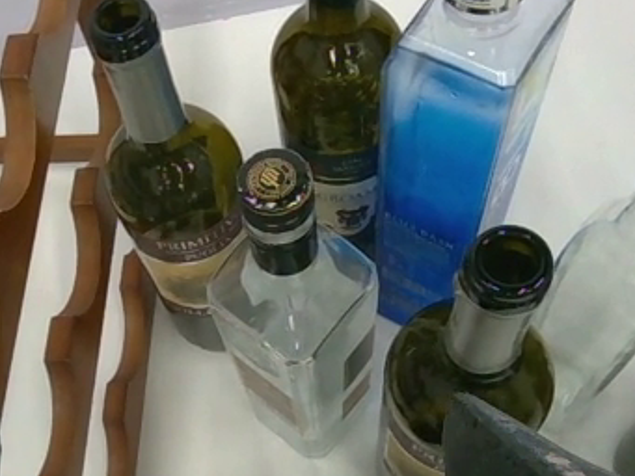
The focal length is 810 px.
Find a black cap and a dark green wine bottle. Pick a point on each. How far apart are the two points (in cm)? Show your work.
Black cap: at (509, 268), depth ≈ 26.4 cm
Dark green wine bottle: at (464, 348), depth ≈ 30.6 cm
Difference across the image ≈ 2.8 cm
Depth difference = 30.6 − 26.4 = 4.2 cm
Total distance = √(difference across the image² + depth difference²) = √(2.8² + 4.2²) = 5.0 cm
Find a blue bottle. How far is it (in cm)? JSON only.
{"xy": [470, 60], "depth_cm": 32.0}
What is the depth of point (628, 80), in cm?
62.2
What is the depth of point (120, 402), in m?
0.54
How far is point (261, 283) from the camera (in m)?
0.36
